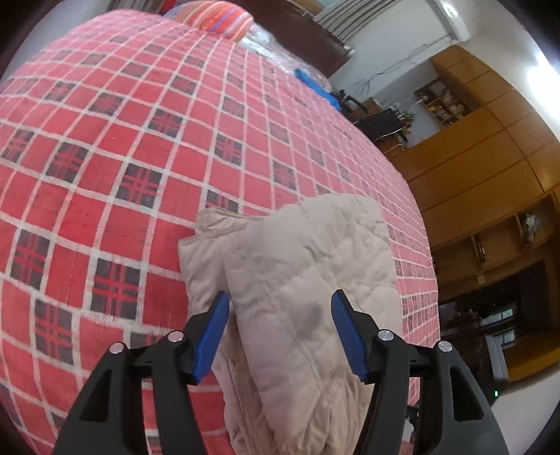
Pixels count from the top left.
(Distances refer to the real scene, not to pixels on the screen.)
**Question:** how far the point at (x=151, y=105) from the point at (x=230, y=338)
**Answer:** About 10.2 inches

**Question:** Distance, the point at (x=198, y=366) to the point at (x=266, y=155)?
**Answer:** About 10.7 inches

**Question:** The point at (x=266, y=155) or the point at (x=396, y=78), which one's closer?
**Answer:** The point at (x=266, y=155)

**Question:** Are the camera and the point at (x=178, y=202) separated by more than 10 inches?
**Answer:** No

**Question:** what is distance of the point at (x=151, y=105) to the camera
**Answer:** About 7.3 inches

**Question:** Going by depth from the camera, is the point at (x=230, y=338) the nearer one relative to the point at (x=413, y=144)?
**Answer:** Yes

